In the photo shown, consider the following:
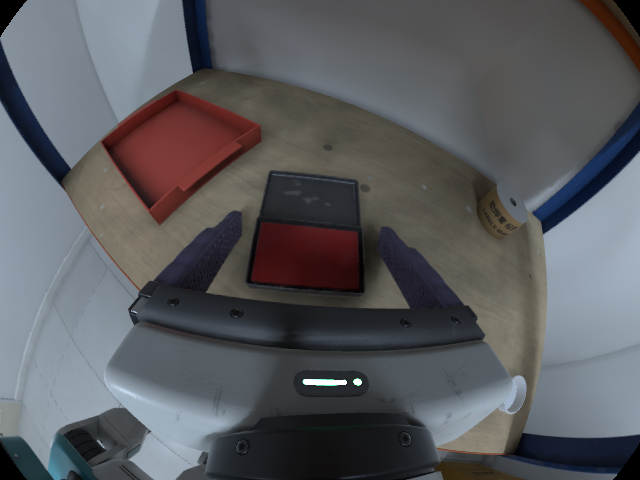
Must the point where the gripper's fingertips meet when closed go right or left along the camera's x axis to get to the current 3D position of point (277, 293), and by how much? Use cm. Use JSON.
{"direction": "left", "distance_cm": 3.2}

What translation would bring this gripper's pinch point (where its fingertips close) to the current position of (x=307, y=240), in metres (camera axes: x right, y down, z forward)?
(-0.004, 0.009, 0.014)

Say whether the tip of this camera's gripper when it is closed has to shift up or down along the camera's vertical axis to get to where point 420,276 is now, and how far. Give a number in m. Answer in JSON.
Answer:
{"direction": "down", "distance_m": 0.031}

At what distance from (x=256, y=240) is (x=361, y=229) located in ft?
0.35

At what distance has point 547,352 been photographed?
67.3 cm

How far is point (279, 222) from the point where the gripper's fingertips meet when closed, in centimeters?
4.2

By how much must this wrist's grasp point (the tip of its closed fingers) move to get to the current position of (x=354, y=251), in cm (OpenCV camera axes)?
(4.2, 2.0, 1.5)

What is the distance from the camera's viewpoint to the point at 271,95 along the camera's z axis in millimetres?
364

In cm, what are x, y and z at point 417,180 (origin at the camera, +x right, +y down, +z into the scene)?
(14.1, -8.6, 30.3)

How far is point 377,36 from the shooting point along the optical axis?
25.4cm

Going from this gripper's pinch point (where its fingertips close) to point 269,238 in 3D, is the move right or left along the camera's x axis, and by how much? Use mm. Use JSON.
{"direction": "left", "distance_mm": 41}

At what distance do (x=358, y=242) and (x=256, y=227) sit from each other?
4.17 inches

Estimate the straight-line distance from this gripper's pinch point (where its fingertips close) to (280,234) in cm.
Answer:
3.4

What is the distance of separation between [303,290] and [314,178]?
0.465 ft

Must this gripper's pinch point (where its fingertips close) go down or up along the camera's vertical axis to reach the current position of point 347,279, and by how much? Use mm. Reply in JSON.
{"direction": "down", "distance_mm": 45}

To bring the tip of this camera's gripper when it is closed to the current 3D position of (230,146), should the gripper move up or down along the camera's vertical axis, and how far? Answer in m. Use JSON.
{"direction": "up", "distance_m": 0.105}

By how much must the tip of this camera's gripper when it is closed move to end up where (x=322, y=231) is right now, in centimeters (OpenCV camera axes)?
(1.0, 0.0, 2.0)

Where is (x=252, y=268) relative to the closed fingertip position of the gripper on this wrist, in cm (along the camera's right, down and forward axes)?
(-5.7, 3.6, 0.4)

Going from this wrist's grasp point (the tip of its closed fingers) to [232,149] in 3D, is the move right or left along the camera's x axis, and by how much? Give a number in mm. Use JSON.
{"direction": "left", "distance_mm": 97}

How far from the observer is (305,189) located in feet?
0.86
